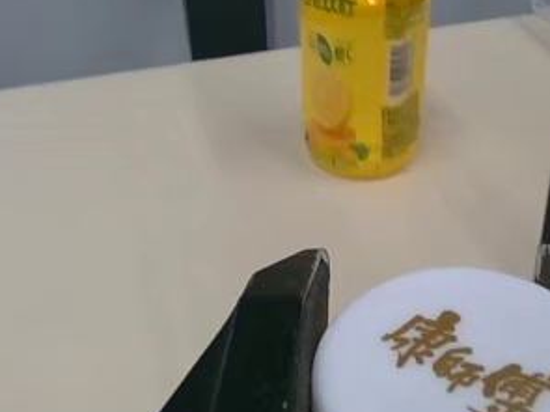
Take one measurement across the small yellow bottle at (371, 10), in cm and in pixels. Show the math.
Real size: about 6.1 cm
Edges: (301, 10), (427, 10)
Apparent size = 427 - 301 = 126 px
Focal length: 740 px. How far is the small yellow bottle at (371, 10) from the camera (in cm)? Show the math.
Depth = focal length * real size / apparent size = 740 * 6.1 / 126 = 35.8 cm
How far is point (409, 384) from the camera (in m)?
0.07
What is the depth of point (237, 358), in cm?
7.1
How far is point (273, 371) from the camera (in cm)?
6.8
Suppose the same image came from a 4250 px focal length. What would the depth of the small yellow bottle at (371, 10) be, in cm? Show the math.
Depth = focal length * real size / apparent size = 4250 * 6.1 / 126 = 205.8 cm
